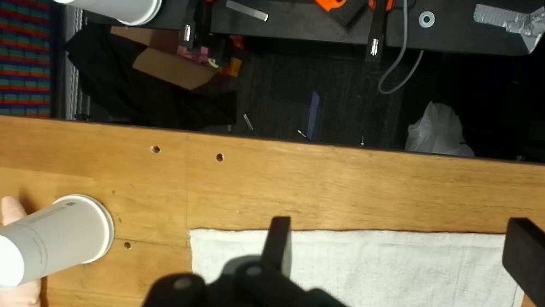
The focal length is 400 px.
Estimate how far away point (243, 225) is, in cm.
47.9
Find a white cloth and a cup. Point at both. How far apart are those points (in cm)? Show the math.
White cloth: at (401, 275), depth ≈ 46.1 cm
Cup: at (57, 239), depth ≈ 43.5 cm
Offset in the image plane ≈ 38.1 cm
Depth offset = 46.1 - 43.5 = 2.6 cm
Total distance = sqrt(offset in the image plane^2 + depth offset^2) = sqrt(38.1^2 + 2.6^2) = 38.2 cm
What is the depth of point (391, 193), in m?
0.446
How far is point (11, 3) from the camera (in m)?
1.106
